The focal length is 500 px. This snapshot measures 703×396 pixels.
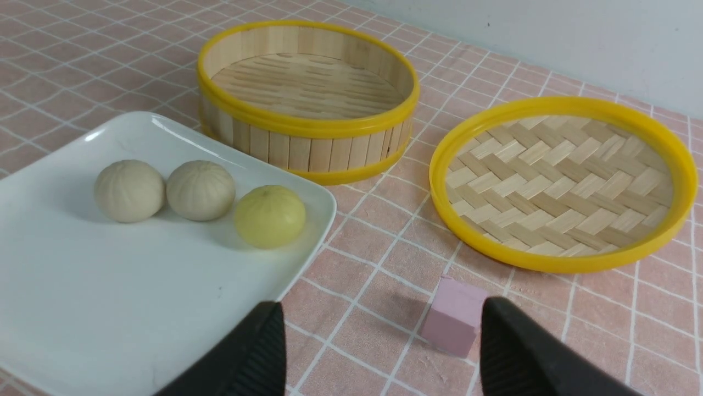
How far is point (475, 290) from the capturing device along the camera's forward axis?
0.347 meters

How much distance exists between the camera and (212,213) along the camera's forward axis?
39.5 cm

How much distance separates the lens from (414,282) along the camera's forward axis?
1.283 feet

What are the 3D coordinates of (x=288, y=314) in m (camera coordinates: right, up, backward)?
(-0.052, -0.076, -0.352)

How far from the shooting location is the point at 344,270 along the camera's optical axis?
1.282 ft

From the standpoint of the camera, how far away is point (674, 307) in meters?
0.408

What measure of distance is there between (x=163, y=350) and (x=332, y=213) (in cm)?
15.8

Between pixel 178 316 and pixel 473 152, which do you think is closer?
pixel 178 316

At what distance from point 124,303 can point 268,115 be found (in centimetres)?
19.0

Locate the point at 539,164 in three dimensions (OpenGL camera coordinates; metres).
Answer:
(0.176, 0.043, -0.497)

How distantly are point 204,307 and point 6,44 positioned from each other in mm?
480

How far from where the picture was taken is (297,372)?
1.045 feet

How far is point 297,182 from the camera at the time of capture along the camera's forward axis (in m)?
0.433

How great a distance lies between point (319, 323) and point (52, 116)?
35.5 centimetres

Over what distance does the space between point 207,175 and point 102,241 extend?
9.0cm

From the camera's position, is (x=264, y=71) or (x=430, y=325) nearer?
(x=430, y=325)

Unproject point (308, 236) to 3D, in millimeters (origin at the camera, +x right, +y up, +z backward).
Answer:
(-42, -24, -395)

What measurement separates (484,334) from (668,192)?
1.286 ft

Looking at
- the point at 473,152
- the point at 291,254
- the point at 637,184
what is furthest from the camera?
the point at 473,152

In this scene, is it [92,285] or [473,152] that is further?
[473,152]

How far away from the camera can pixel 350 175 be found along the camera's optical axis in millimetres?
472

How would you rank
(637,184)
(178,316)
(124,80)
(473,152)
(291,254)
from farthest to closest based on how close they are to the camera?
(124,80), (473,152), (637,184), (291,254), (178,316)

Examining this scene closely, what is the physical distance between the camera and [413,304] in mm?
374
